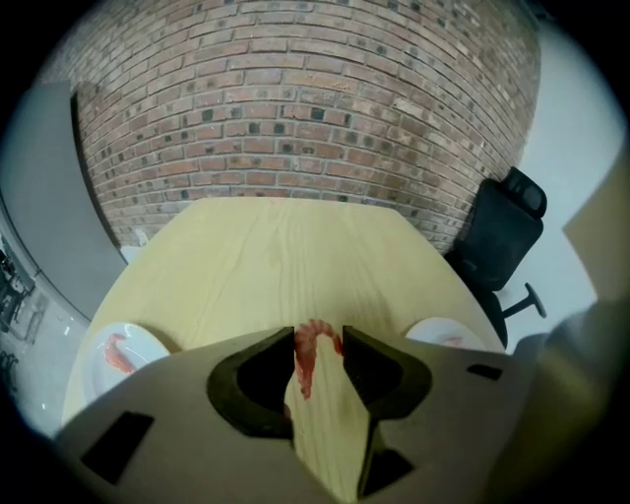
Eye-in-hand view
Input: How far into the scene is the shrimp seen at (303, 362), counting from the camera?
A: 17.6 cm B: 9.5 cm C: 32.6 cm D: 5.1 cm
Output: B
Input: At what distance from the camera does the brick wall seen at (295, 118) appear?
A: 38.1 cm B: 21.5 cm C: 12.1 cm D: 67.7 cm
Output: A
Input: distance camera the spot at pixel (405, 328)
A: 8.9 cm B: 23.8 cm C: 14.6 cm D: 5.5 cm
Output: C
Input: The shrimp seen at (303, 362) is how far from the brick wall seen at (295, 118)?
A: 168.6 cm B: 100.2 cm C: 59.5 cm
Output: C
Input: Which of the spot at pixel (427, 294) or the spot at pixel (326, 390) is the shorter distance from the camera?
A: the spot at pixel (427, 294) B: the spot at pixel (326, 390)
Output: B
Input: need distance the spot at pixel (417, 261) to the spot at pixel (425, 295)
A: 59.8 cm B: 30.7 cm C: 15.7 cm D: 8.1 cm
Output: D
